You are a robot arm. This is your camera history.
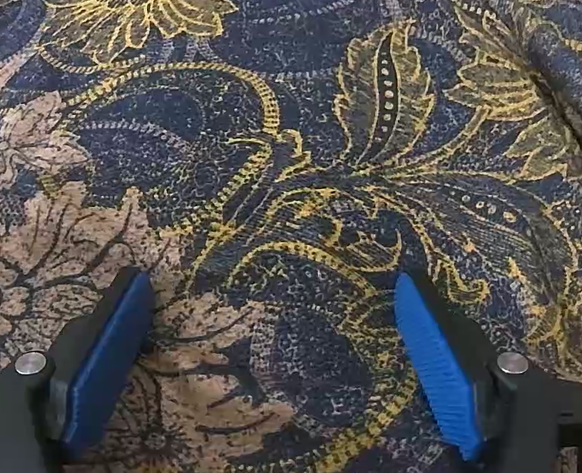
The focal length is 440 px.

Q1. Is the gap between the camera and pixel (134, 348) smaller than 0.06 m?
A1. No.

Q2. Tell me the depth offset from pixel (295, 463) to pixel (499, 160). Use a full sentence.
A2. The camera's distance to pixel (499, 160) is greater than its distance to pixel (295, 463) by 0.041 m.

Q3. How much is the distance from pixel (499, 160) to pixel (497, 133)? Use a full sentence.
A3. The straight-line distance between pixel (499, 160) and pixel (497, 133) is 0.011 m.

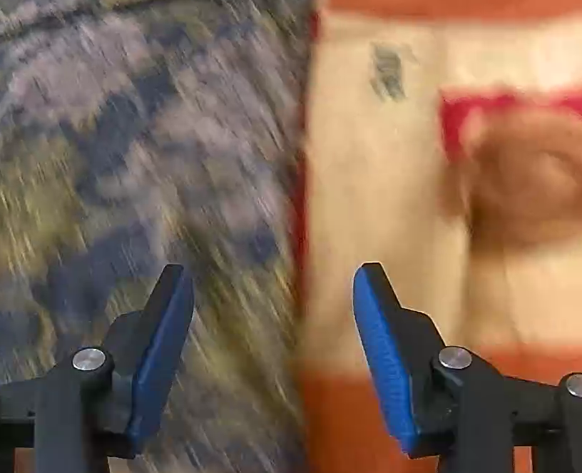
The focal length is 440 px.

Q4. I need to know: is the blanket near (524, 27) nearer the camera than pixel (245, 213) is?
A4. No.

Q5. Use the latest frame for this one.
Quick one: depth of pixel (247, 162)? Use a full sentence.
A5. Pixel (247, 162) sits 0.220 m from the camera.

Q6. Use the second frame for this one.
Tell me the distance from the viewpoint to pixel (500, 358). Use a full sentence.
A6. The camera sees pixel (500, 358) at a depth of 0.198 m.

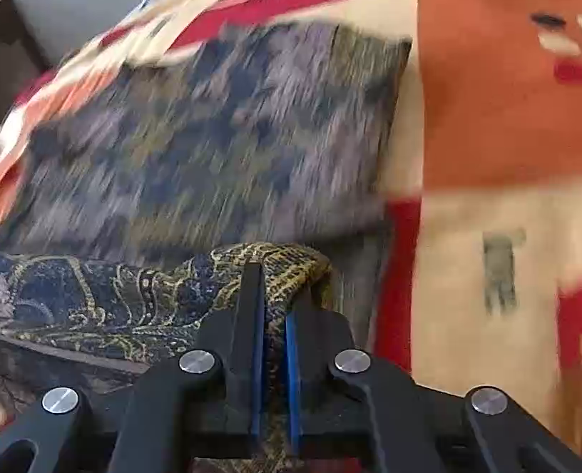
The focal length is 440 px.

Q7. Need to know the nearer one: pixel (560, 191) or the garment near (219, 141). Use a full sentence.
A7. In this photo, of pixel (560, 191) and the garment near (219, 141), the one closer to the camera is pixel (560, 191).

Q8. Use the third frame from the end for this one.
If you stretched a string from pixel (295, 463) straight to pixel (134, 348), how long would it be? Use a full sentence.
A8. Taking depth into account, pixel (295, 463) and pixel (134, 348) are 0.045 m apart.

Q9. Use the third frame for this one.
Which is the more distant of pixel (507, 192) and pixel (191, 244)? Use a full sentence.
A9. Ranking pixel (507, 192) and pixel (191, 244) by depth, the farther comes out as pixel (191, 244).

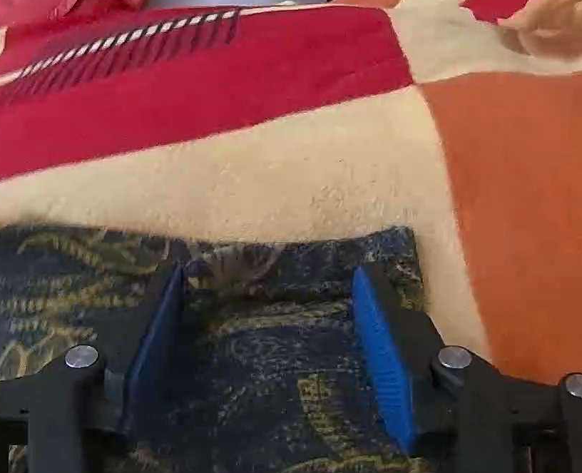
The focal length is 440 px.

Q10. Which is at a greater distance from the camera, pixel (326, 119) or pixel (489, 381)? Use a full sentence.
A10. Checking pixel (326, 119) against pixel (489, 381), the farther from the camera turns out to be pixel (326, 119).

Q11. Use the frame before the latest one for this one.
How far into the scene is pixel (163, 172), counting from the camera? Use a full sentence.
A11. The depth of pixel (163, 172) is 0.371 m.

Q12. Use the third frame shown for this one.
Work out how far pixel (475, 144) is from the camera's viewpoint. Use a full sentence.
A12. Measured from the camera, pixel (475, 144) is 0.279 m away.

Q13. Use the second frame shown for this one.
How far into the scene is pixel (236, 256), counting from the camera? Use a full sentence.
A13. In camera coordinates, pixel (236, 256) has a depth of 0.194 m.

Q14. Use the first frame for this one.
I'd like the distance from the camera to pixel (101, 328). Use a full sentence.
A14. The picture puts pixel (101, 328) at a depth of 0.085 m.

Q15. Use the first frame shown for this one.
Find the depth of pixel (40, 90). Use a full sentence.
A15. The picture puts pixel (40, 90) at a depth of 0.142 m.

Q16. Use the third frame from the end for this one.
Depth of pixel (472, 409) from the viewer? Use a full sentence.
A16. The estimated depth of pixel (472, 409) from the camera is 0.067 m.

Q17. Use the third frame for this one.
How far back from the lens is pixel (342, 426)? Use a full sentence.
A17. Pixel (342, 426) is at a depth of 0.071 m.

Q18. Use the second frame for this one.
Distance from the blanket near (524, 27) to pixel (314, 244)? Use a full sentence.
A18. distance from pixel (314, 244) to the blanket near (524, 27) is roughly 0.253 m

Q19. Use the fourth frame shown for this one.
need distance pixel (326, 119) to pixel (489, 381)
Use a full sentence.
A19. distance from pixel (326, 119) to pixel (489, 381) is roughly 0.111 m

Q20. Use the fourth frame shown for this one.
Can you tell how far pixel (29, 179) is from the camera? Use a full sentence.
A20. Seen from the camera, pixel (29, 179) lies at a depth of 0.153 m.

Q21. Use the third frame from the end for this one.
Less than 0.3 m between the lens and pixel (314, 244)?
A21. Yes.

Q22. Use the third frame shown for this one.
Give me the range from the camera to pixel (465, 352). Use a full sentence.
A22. The distance from the camera to pixel (465, 352) comes out to 0.215 m.

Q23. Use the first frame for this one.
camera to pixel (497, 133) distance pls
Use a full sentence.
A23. The camera is separated from pixel (497, 133) by 0.135 m.

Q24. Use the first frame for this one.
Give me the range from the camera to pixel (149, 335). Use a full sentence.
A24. The distance from the camera to pixel (149, 335) comes out to 0.105 m.

